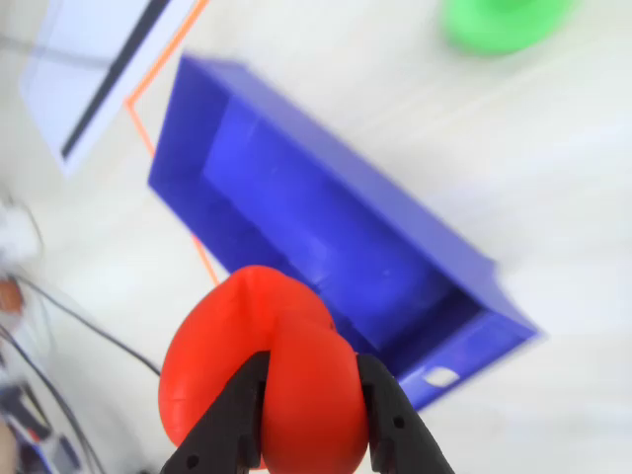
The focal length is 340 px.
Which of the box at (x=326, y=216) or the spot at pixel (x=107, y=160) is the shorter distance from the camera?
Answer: The box at (x=326, y=216) is closer.
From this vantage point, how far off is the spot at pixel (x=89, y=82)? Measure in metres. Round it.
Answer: 0.37 metres.
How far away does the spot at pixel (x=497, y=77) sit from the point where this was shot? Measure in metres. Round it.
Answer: 0.18 metres or so.
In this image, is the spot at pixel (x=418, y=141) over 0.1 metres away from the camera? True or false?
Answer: true
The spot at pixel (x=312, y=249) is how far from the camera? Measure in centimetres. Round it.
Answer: Close to 25 centimetres.
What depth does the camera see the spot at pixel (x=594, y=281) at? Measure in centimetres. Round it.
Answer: The depth is 17 centimetres.
